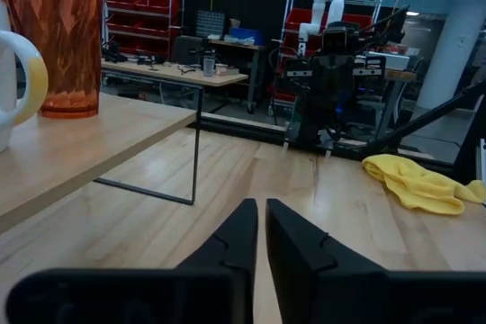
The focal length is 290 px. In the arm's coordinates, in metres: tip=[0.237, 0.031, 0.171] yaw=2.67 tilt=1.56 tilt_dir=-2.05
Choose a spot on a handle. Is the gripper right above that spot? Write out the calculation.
Handle: pixel (1, 120)
Going straight down, the gripper lands: below the picture
Offset right in the picture ≈ -0.169 m
Offset up in the picture ≈ 0.094 m
Picture right, in the arm's axes = (cos(yaw), sin(yaw)) = (cos(2.67), sin(2.67)) = (-0.891, 0.454)
Picture up, in the arm's axes = (-sin(yaw), cos(yaw)) = (-0.454, -0.891)
Move = offset right × picture right + offset up × picture up = -0.169 × (-0.891, 0.454) + 0.094 × (-0.454, -0.891) = (0.108, -0.160) m
Target = tip + move = (0.237, 0.031) + (0.108, -0.160) = (0.345, -0.129) m
Length of the move = √(0.108² + (-0.160)²) = 0.193 m
Lined up (within 0.02 m)? 0.193 ≥ 0.02, so no
